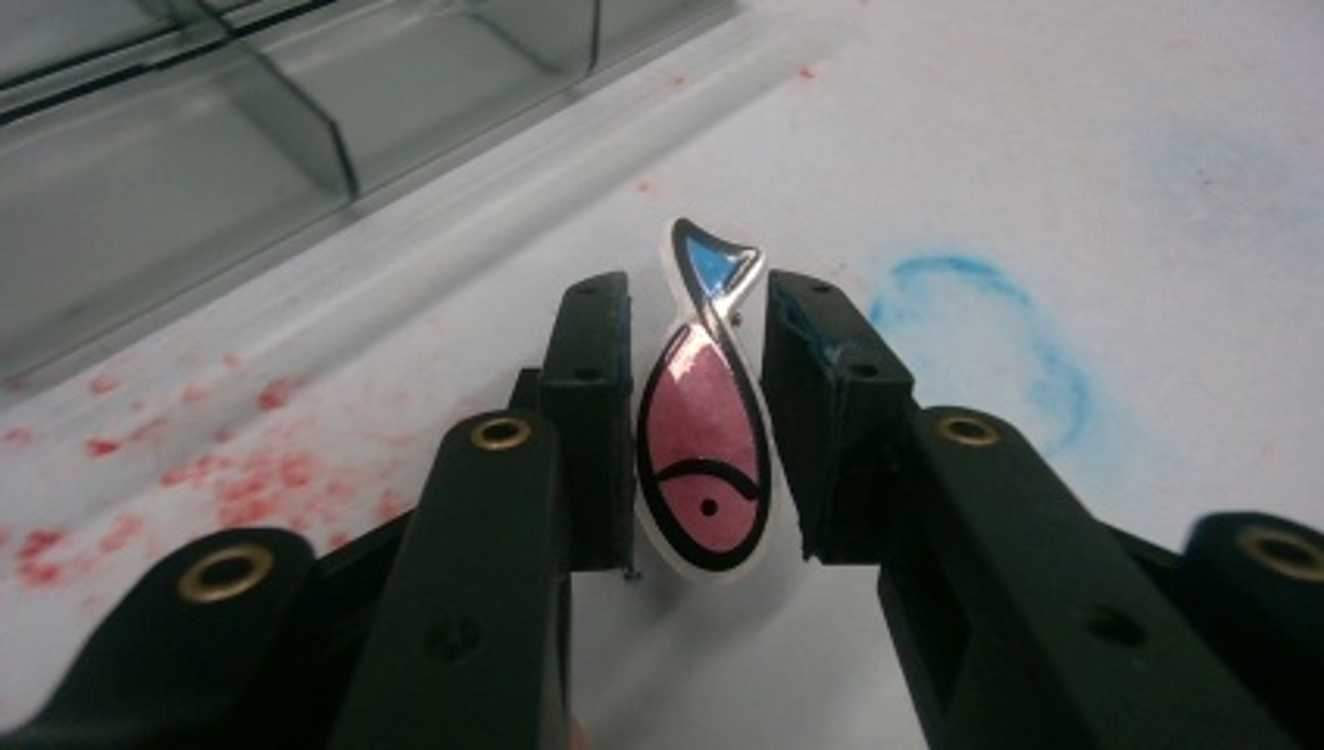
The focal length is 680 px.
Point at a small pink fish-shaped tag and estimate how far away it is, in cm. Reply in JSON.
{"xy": [704, 476], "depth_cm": 9.2}
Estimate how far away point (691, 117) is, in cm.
16.0
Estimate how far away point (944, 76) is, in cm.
18.0
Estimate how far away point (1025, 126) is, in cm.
17.4
